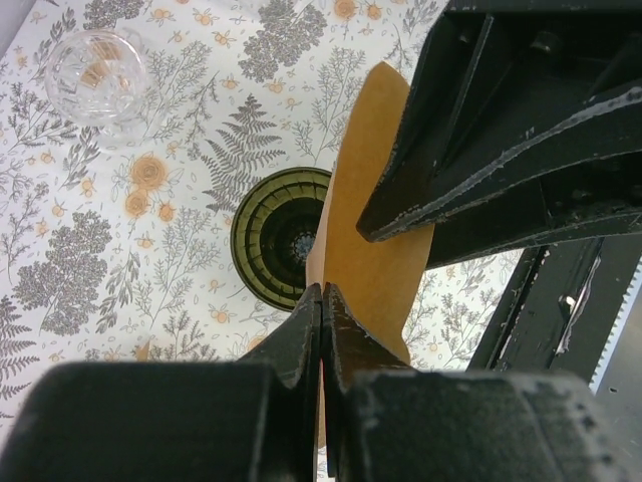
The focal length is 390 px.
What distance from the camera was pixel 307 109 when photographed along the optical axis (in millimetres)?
503

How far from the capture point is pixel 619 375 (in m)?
0.486

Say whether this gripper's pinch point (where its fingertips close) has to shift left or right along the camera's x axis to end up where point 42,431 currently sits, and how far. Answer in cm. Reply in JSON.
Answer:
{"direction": "left", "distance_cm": 2.0}

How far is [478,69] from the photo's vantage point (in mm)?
110

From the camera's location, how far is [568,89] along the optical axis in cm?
9.7

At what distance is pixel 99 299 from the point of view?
478mm

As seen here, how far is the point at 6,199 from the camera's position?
48.4 cm

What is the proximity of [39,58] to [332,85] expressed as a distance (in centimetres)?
37.6

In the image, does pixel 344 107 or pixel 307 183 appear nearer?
pixel 307 183

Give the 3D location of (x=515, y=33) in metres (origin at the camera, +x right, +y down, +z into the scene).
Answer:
(0.052, -0.058, 0.109)

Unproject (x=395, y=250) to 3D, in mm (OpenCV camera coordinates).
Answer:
(27, 3, 156)

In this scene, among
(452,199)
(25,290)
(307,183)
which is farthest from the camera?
(25,290)

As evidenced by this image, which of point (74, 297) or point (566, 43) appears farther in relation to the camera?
point (74, 297)

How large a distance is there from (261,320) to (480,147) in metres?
0.409

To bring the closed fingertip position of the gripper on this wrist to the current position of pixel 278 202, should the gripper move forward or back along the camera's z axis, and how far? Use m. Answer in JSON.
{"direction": "forward", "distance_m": 0.150}

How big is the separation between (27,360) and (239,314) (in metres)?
0.260

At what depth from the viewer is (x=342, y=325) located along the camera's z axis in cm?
10.1

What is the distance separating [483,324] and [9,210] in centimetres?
60.6

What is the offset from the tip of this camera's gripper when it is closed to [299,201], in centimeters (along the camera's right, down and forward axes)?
(-2.0, -5.1, 15.9)

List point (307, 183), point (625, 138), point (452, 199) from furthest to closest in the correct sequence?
point (307, 183)
point (452, 199)
point (625, 138)

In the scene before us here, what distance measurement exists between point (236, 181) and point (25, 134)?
0.273m

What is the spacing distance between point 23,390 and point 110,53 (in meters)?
0.430

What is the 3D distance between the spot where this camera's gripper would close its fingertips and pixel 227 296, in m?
0.358

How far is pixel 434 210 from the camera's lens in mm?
123

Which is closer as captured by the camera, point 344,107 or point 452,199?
point 452,199

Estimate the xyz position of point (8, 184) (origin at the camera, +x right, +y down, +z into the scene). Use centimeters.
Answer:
(-39.7, -7.2, 48.5)

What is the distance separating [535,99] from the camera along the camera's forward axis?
103mm
